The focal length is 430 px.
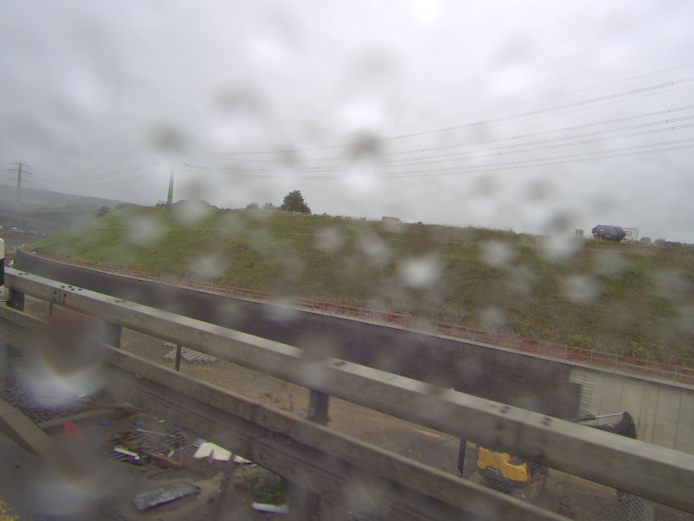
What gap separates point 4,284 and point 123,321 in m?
70.7

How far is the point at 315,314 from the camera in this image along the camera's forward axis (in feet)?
164

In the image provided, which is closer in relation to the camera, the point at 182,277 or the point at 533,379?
the point at 533,379

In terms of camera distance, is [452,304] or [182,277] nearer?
[452,304]

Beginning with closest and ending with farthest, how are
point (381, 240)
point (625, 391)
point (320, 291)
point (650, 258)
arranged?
point (625, 391)
point (650, 258)
point (320, 291)
point (381, 240)

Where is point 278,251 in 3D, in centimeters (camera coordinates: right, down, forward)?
(-1109, -130, 7197)

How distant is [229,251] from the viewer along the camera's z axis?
79.0 metres

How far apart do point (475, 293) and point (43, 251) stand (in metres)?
44.7

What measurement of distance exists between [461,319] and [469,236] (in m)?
21.0

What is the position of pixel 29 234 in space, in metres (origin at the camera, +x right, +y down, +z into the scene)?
(-3.17, -0.25, 4.57)

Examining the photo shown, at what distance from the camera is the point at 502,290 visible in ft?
148

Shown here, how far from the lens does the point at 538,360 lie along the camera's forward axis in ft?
113

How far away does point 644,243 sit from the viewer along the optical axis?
48809mm

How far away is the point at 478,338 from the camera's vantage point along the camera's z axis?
4028cm

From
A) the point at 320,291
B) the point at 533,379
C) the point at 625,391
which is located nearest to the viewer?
the point at 625,391

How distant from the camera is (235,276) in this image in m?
68.1

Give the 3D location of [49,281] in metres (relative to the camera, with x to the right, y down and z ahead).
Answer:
(-2.99, 0.21, 4.58)

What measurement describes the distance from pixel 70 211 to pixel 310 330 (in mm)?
45919

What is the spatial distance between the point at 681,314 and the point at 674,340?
351cm

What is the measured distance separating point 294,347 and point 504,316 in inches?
938

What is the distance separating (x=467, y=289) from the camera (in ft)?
154

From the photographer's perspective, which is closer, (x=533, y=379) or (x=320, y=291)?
(x=533, y=379)

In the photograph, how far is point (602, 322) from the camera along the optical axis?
37087 mm
